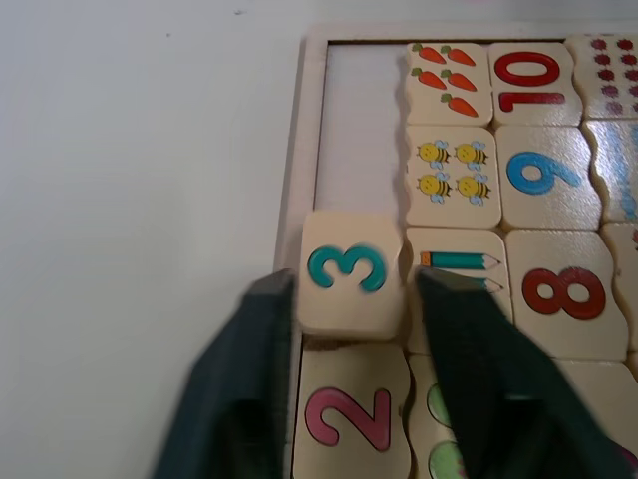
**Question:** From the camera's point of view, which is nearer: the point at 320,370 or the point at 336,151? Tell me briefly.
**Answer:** Should be the point at 320,370.

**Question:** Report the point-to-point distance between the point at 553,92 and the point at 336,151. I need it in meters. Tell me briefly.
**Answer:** Estimated: 0.075 meters.

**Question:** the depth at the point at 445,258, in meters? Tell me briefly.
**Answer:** I'd say 0.110 meters.

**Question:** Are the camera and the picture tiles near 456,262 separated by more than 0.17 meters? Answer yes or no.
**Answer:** No

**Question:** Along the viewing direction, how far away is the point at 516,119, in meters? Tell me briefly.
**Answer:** It's 0.126 meters away.

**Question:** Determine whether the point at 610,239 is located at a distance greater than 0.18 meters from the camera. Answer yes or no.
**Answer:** No

